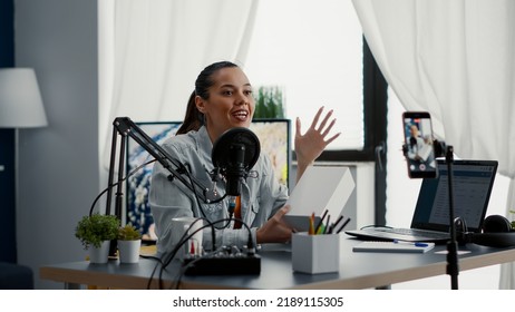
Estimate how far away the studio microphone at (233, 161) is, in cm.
215.2
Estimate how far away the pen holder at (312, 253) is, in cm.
191.9
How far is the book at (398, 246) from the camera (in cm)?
234.4
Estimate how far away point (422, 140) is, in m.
2.07
